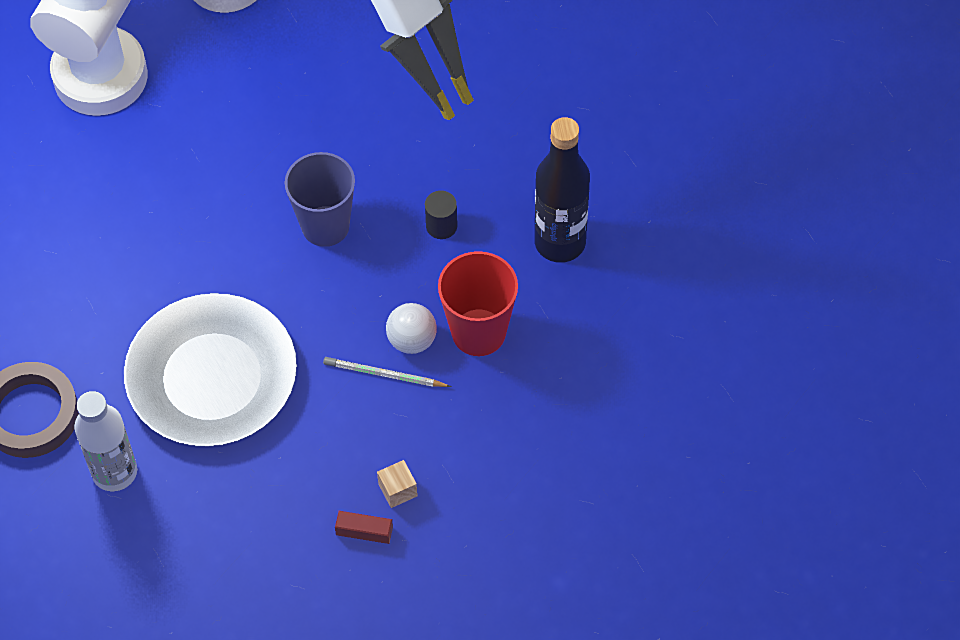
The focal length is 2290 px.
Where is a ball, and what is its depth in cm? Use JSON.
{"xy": [411, 328], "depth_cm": 253.4}
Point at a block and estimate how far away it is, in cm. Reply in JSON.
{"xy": [364, 527], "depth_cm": 245.1}
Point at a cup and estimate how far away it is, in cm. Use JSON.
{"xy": [478, 300], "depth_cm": 258.7}
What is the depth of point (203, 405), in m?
2.545
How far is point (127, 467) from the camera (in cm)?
247.2
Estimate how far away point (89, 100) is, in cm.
271.1
